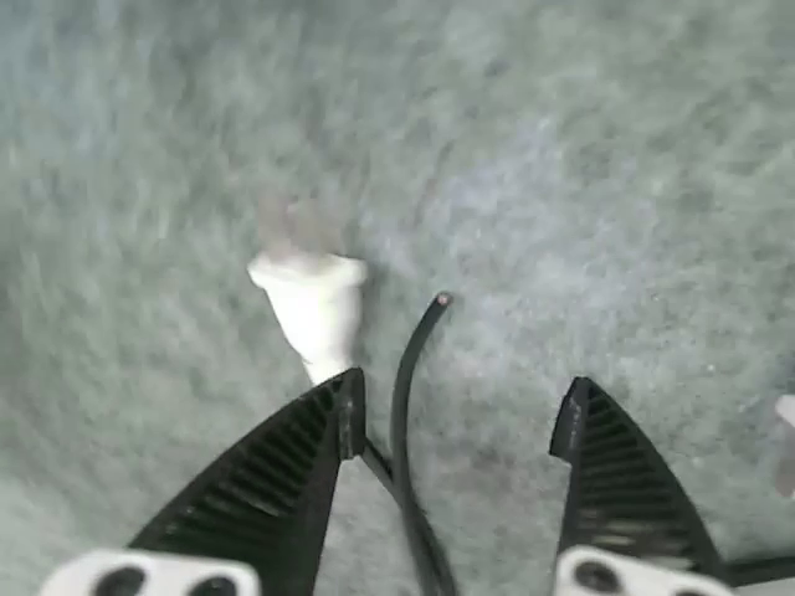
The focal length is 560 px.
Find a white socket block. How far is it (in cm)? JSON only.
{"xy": [313, 291], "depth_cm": 13.1}
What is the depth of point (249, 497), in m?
0.088
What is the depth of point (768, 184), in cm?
10.6
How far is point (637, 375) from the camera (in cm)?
13.1
